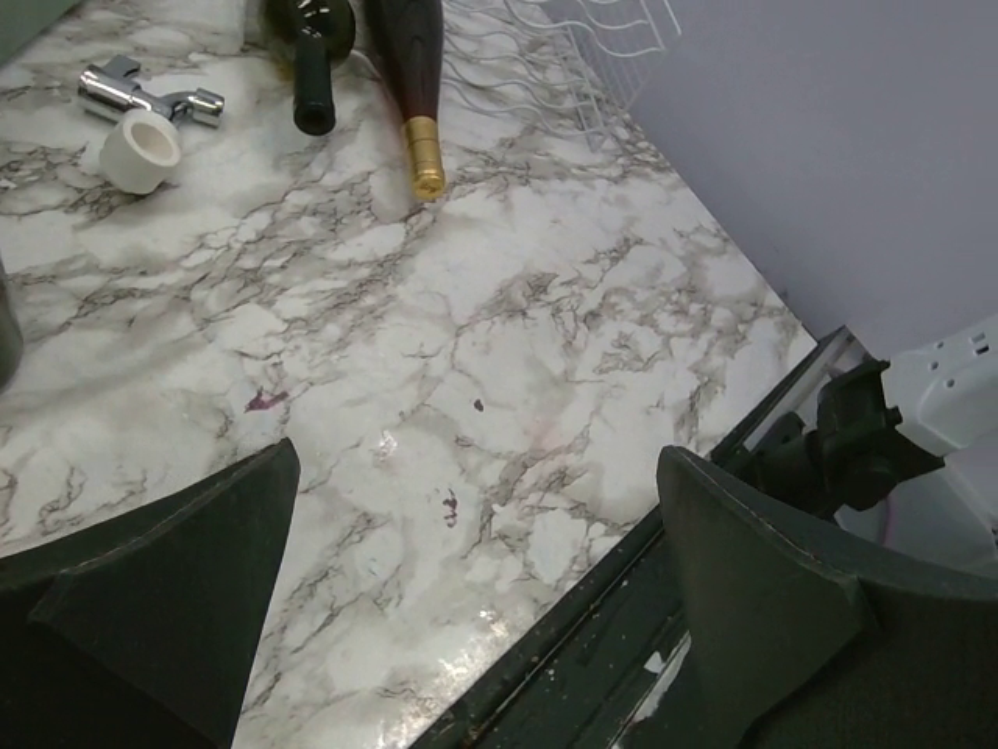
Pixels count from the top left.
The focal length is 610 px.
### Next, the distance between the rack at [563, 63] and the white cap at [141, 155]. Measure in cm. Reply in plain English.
They're about 54.9 cm apart.

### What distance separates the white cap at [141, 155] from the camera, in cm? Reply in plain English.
About 35.1 cm.

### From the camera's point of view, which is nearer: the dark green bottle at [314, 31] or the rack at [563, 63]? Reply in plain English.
The dark green bottle, I think.

